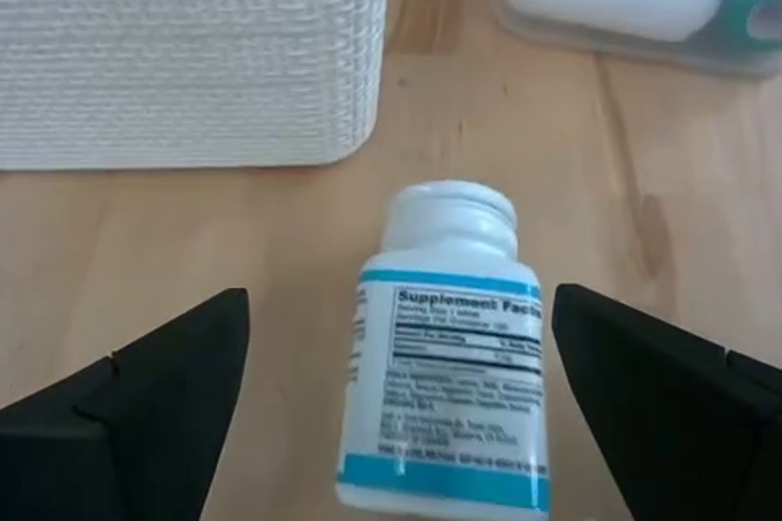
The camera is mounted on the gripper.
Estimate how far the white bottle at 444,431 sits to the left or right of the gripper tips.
0.8cm to the right.
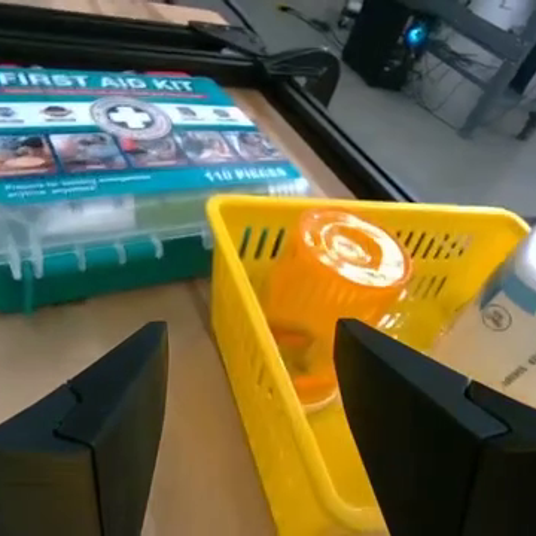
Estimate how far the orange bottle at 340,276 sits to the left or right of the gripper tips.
2.7cm to the right.
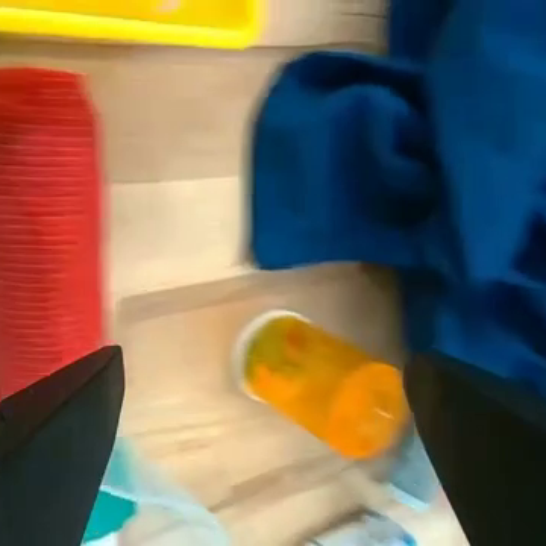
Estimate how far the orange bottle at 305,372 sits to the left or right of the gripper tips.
2.2cm to the right.
